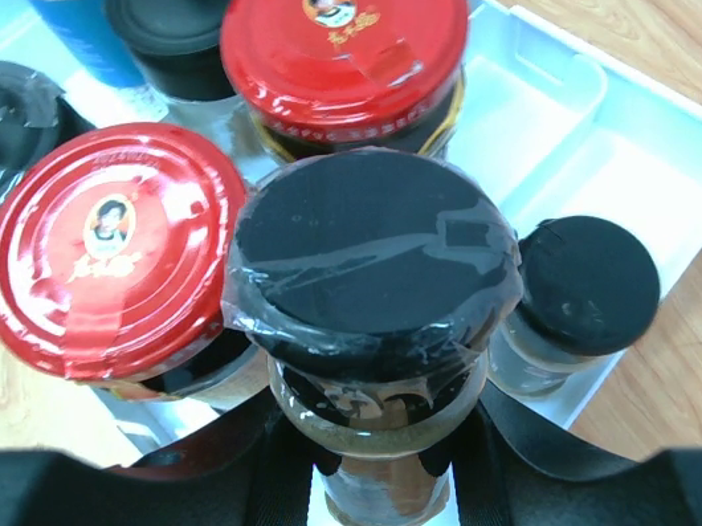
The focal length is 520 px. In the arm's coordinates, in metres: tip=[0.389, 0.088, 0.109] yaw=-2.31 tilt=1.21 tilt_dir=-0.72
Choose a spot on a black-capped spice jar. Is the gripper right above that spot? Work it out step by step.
Black-capped spice jar: pixel (372, 273)
Going straight down, the gripper lands at: (382, 371)
Offset right in the image ≈ 0.004 m
Offset up in the image ≈ -0.004 m
Image right, in the arm's axes = (cos(yaw), sin(yaw)) = (cos(-2.31), sin(-2.31)) = (-0.674, -0.739)
Image up, in the arm's axes = (-sin(yaw), cos(yaw)) = (0.739, -0.674)
Move = offset right * image right + offset up * image up = 0.004 * (-0.674, -0.739) + (-0.004) * (0.739, -0.674) = (-0.006, 0.000) m
New position = tip + move = (0.389, 0.088) + (-0.006, 0.000) = (0.383, 0.088) m
Distance to move = sqrt((-0.006)^2 + 0.000^2) = 0.006 m
Lined up (within 0.02 m)? 0.006 < 0.02, so yes
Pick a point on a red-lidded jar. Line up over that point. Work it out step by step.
Red-lidded jar: pixel (337, 68)
Going straight down, the gripper lands at: (382, 371)
Offset right in the image ≈ -0.008 m
Offset up in the image ≈ 0.065 m
Image right, in the arm's axes = (cos(yaw), sin(yaw)) = (cos(-2.31), sin(-2.31)) = (-0.674, -0.739)
Image up, in the arm's axes = (-sin(yaw), cos(yaw)) = (0.739, -0.674)
Move = offset right * image right + offset up * image up = -0.008 * (-0.674, -0.739) + 0.065 * (0.739, -0.674) = (0.053, -0.038) m
New position = tip + move = (0.389, 0.088) + (0.053, -0.038) = (0.442, 0.050) m
Distance to move = sqrt(0.053^2 + (-0.038)^2) = 0.065 m
Lined up already (within 0.02 m)? 0.065 >= 0.02, so no
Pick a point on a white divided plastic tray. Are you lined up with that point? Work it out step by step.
White divided plastic tray: pixel (567, 131)
Going straight down, the gripper lands at: (382, 371)
Offset right in the image ≈ 0.083 m
Offset up in the image ≈ 0.120 m
Image right, in the arm's axes = (cos(yaw), sin(yaw)) = (cos(-2.31), sin(-2.31)) = (-0.674, -0.739)
Image up, in the arm's axes = (-sin(yaw), cos(yaw)) = (0.739, -0.674)
Move = offset right * image right + offset up * image up = 0.083 * (-0.674, -0.739) + 0.120 * (0.739, -0.674) = (0.033, -0.142) m
New position = tip + move = (0.389, 0.088) + (0.033, -0.142) = (0.422, -0.054) m
Distance to move = sqrt(0.033^2 + (-0.142)^2) = 0.146 m
Lined up (within 0.02 m)? 0.146 >= 0.02, so no
